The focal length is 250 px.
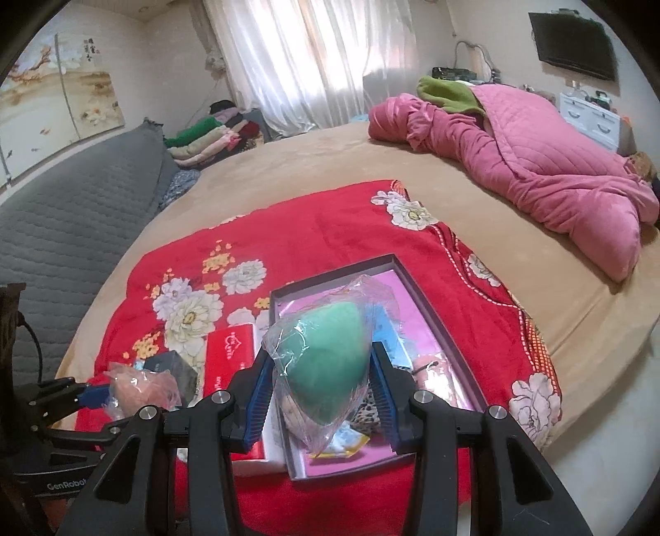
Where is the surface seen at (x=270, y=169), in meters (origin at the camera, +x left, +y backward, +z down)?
(0.254, -1.084, -0.521)

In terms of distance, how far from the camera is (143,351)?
0.429m

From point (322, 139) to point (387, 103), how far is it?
52.1cm

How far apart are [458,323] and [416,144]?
0.813m

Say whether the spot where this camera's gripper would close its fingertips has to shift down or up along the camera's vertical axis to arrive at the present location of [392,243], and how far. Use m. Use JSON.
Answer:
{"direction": "up", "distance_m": 0.112}

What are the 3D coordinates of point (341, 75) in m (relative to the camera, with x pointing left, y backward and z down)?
(-0.171, -2.039, -2.182)

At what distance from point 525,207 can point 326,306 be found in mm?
612

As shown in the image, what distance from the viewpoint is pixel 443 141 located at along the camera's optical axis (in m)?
0.724

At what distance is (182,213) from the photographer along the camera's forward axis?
980 mm

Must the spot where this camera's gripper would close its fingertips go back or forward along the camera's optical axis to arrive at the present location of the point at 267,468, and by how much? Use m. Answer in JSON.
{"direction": "forward", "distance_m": 0.081}

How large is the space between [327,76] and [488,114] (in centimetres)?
218.1

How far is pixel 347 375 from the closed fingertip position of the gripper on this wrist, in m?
0.027

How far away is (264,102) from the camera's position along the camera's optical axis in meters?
2.125

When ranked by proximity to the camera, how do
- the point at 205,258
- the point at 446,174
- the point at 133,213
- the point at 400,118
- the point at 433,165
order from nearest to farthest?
the point at 205,258 < the point at 446,174 < the point at 433,165 < the point at 400,118 < the point at 133,213

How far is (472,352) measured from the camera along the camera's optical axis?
0.281 meters

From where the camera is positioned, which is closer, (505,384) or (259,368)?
(259,368)

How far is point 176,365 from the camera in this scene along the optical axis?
0.335m

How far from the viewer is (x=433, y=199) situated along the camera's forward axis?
0.595m

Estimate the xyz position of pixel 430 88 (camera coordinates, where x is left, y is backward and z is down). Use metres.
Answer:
(-0.448, -0.781, -0.825)

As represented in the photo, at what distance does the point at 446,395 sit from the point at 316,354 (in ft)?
0.731

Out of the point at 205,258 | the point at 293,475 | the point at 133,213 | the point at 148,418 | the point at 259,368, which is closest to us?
the point at 148,418

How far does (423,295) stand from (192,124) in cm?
272.3

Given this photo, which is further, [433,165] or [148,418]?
[433,165]

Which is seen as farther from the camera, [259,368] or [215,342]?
[215,342]

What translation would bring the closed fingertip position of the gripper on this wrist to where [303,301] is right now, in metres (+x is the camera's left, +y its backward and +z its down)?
(0.037, -0.295, -0.004)

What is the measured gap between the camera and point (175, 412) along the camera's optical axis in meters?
0.070

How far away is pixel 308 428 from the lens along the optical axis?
0.352 feet
